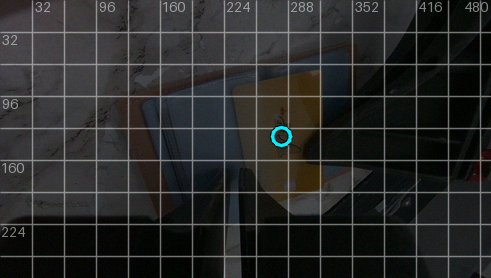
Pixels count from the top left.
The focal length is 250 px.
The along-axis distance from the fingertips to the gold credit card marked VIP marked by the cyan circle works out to 0.9 in.
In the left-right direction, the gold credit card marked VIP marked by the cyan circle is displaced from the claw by 1.1 in right.
